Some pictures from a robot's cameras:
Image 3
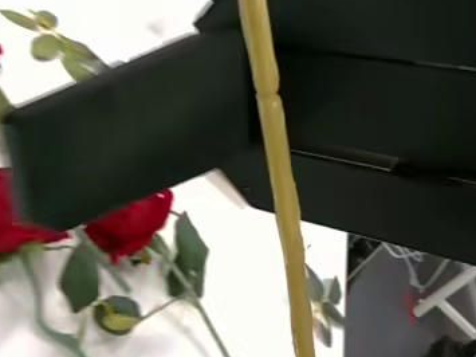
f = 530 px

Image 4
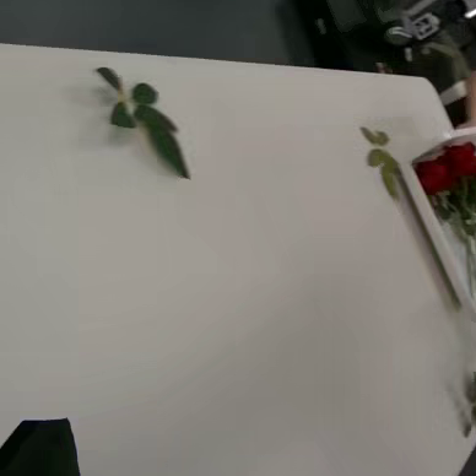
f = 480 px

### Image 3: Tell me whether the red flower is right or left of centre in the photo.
left

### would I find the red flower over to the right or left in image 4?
right

